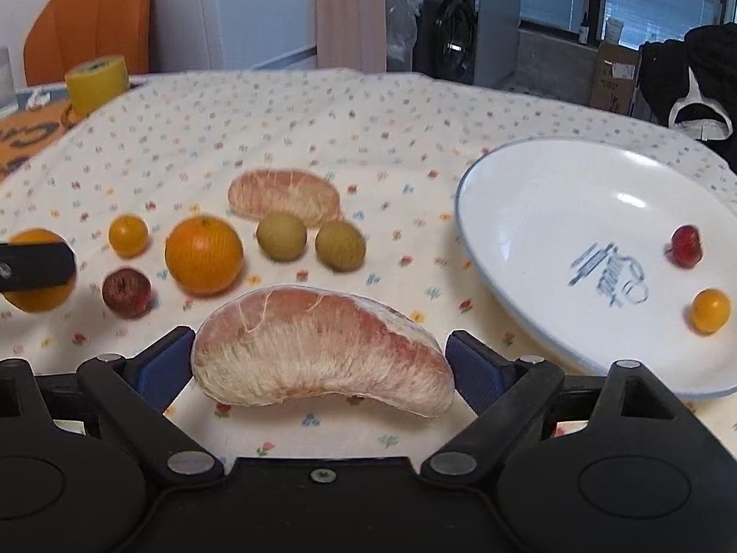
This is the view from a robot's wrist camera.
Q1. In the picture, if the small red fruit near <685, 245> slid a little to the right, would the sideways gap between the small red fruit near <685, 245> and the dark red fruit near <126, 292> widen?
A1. yes

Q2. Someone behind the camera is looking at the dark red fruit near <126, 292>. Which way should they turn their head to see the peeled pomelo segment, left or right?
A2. right

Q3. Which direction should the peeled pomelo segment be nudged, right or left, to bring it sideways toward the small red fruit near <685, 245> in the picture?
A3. right

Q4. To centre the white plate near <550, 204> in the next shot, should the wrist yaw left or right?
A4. right

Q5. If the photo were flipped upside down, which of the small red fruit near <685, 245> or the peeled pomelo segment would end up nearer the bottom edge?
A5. the small red fruit

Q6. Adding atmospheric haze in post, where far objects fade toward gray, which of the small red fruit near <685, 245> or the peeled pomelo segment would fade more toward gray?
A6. the small red fruit

